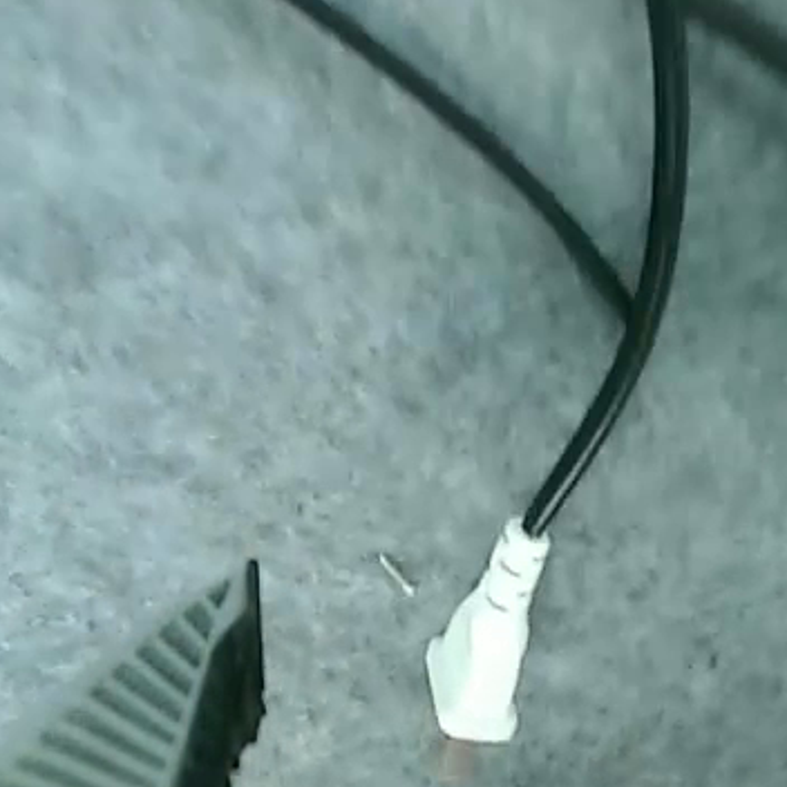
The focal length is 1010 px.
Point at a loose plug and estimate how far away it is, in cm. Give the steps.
Position in the image: (479, 653)
Edges: (449, 621), (529, 636)
Apparent size = √((529 − 449)² + (636 − 621)²) = 81 px
True size ≈ 1.5 cm
Distance from the camera = focal length × true size ÷ apparent size = 1010 × 1.5 ÷ 81 = 18.7 cm
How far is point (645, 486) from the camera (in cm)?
18.1
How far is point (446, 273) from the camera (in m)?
0.161
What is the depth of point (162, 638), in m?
0.107
